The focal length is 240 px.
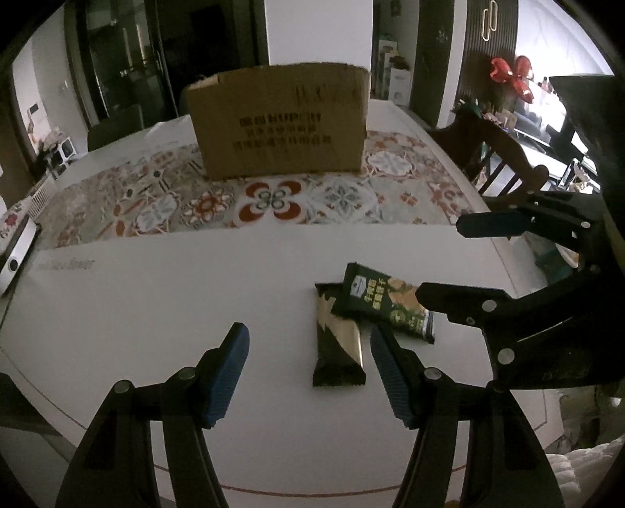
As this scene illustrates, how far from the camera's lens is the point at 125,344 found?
0.606 ft

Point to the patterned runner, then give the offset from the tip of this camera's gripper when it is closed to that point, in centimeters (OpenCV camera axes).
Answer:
(164, 203), offset (-22.4, -13.1, 18.4)

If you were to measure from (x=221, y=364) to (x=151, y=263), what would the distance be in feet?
0.76

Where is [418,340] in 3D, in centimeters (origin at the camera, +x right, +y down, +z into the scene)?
(9.3, 6.4, 18.6)

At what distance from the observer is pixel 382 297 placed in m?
0.19

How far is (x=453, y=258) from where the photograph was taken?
0.776 ft

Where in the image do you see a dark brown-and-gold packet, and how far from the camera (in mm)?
(338, 344), 178 mm

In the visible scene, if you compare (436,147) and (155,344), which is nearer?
(155,344)

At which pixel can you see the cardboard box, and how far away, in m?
[279,121], 0.263 m

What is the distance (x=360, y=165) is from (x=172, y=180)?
1.037 ft

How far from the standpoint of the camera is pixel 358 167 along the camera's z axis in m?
0.32

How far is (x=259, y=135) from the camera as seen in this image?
0.28 meters

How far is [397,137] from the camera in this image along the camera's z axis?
42.2 cm

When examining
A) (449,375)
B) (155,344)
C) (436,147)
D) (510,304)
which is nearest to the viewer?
(510,304)

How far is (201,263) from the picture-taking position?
0.24m

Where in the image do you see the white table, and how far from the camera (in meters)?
[156, 305], 0.212 meters

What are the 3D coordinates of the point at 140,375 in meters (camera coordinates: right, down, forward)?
(-0.159, 0.103, 0.167)

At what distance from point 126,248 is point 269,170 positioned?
0.24 m

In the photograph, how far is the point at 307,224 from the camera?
0.27 metres

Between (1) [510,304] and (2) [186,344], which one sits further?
(2) [186,344]

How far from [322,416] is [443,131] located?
74.1 cm
